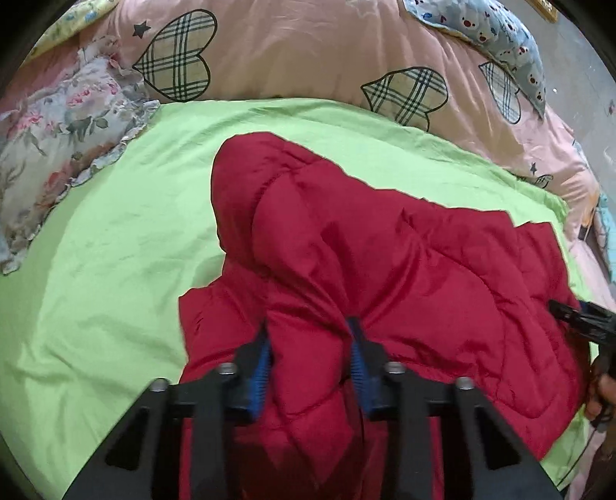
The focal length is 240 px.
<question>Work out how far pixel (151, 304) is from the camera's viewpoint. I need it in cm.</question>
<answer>18.6</answer>
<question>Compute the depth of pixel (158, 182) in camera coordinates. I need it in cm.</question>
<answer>27.8</answer>
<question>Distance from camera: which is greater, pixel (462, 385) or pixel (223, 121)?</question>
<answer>pixel (223, 121)</answer>
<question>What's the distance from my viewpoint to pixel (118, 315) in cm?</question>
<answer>16.9</answer>
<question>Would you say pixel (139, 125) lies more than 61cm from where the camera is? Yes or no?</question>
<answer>no</answer>
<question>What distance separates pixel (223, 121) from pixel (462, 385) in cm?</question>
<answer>43.7</answer>
